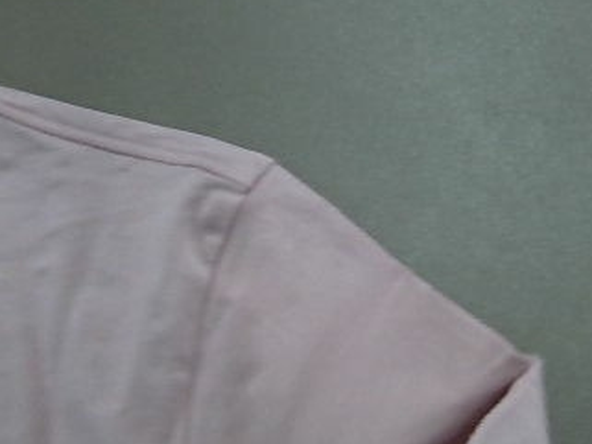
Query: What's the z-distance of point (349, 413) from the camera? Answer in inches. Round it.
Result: 9 in
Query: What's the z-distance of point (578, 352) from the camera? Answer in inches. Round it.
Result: 9 in
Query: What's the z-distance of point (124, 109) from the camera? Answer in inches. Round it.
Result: 11 in
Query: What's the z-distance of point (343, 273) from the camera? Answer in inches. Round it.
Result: 9 in
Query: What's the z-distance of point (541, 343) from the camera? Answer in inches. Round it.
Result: 9 in
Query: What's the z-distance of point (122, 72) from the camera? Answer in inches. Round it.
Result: 11 in
